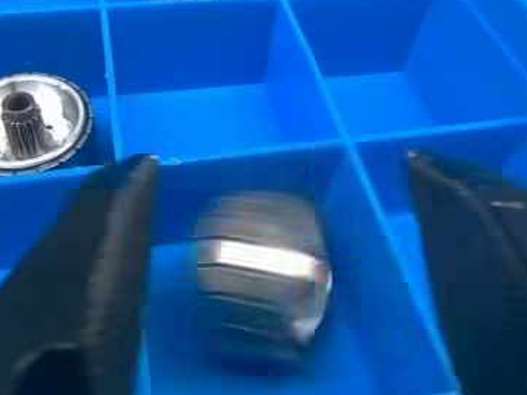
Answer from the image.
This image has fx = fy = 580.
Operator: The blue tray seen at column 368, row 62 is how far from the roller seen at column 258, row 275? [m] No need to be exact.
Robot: 0.10
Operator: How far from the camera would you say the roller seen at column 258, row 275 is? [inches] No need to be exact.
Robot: 5
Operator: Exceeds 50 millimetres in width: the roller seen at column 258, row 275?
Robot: no
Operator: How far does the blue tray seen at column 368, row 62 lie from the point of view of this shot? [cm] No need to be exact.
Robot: 19
